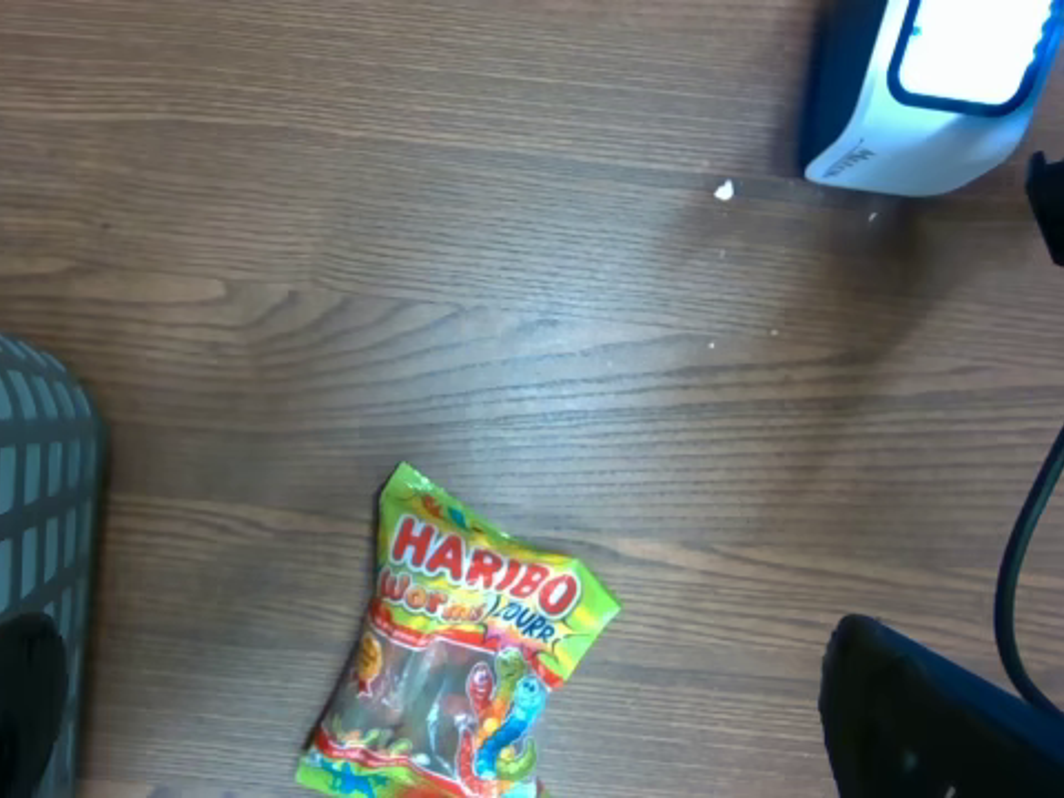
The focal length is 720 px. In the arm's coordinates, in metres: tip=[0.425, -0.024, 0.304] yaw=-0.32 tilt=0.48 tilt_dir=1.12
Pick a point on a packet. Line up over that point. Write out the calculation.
Packet: at (490, 610)
Going straight down, the gripper lands at: (395, 472)
Gap right in the picture ~ 0.050 m
Gap up in the picture ~ -0.070 m
Picture right, in the arm's axes = (cos(yaw), sin(yaw)) = (cos(-0.32), sin(-0.32)) = (0.949, -0.315)
Picture up, in the arm's axes = (-sin(yaw), cos(yaw)) = (0.315, 0.949)
Move = gap right * picture right + gap up * picture up = 0.050 * (0.949, -0.315) + (-0.070) * (0.315, 0.949) = (0.025, -0.082) m
Target = tip + move = (0.425, -0.024) + (0.025, -0.082) = (0.450, -0.106) m
Length of the move = sqrt(0.025**2 + (-0.082)**2) = 0.086 m
Already lined up (within 0.02 m)? 0.086 >= 0.02, so no
